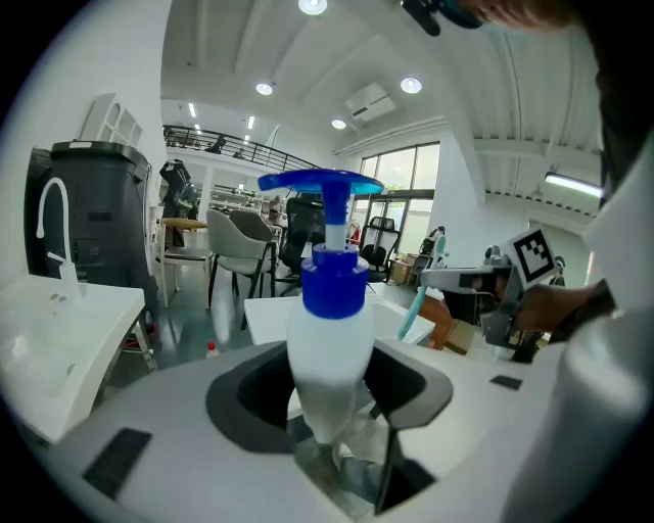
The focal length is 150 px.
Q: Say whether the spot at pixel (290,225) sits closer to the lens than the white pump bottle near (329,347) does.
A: No
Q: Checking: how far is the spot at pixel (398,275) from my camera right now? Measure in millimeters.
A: 3579 millimeters or so.
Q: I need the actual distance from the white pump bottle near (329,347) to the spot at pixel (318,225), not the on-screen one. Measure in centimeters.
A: They're about 139.2 centimeters apart.
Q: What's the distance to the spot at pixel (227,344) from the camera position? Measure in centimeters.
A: Looks like 79.2 centimeters.
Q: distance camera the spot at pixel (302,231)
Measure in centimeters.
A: 143.2 centimeters or so.
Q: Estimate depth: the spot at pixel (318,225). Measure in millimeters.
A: Its depth is about 1403 millimeters.
